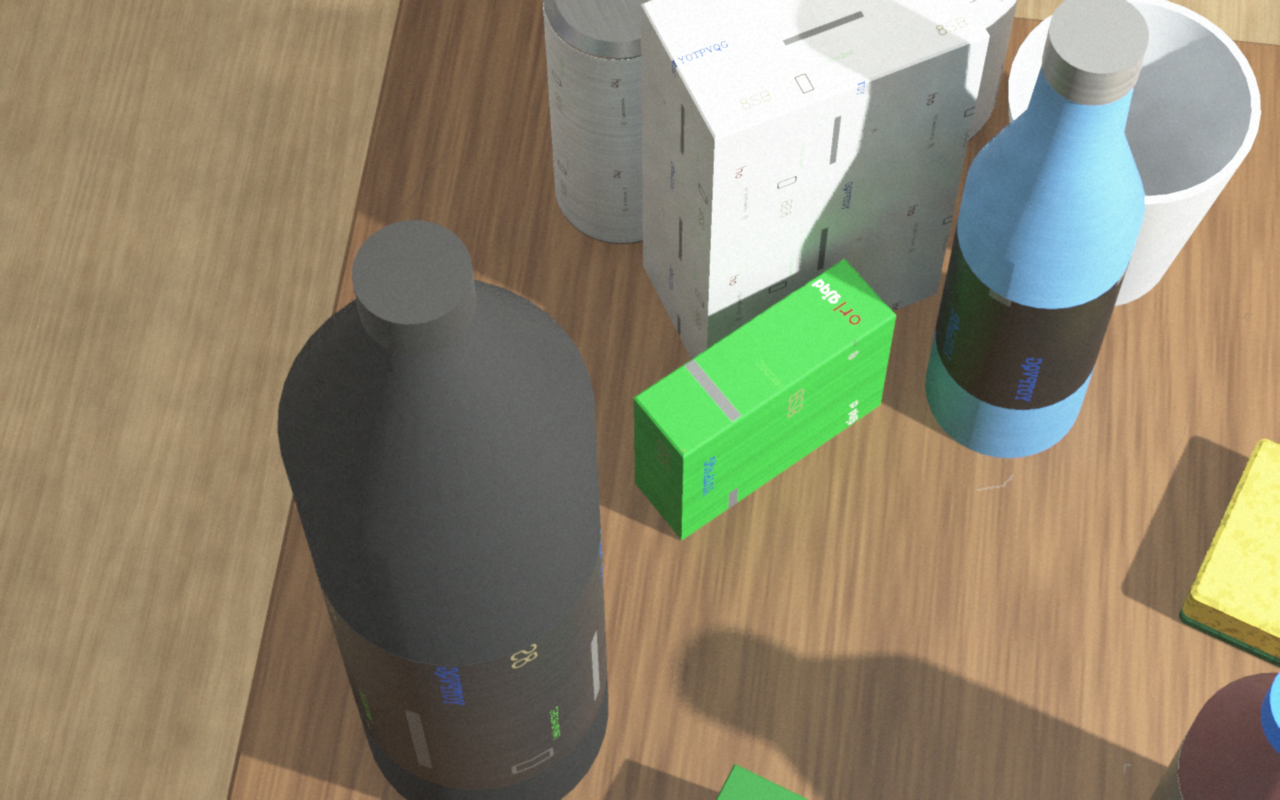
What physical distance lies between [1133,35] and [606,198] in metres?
0.261

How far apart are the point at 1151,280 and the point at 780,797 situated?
0.855 ft

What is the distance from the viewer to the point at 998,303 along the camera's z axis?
0.848m

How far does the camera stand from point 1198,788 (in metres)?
0.762

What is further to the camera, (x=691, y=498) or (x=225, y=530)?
(x=225, y=530)

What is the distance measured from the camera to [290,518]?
93.3 centimetres

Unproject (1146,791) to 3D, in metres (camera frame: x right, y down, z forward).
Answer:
(0.179, 0.138, 0.882)

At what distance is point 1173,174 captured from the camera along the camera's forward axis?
969 millimetres

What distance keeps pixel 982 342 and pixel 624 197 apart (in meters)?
0.158

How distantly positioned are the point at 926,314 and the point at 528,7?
0.215 meters

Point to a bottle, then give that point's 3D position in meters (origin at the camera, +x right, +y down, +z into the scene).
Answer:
(1042, 243), at (0.131, -0.051, 0.812)

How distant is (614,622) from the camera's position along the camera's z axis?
0.913 meters

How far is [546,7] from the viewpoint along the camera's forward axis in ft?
2.883

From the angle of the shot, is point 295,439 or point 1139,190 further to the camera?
point 1139,190

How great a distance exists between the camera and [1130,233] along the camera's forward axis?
2.698 feet

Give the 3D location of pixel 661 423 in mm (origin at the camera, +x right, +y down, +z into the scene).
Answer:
(7, 8, 870)

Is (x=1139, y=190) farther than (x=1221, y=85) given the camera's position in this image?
No

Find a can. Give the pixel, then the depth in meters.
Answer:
[597,114], 0.903 meters

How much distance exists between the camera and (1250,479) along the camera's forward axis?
2.983 feet
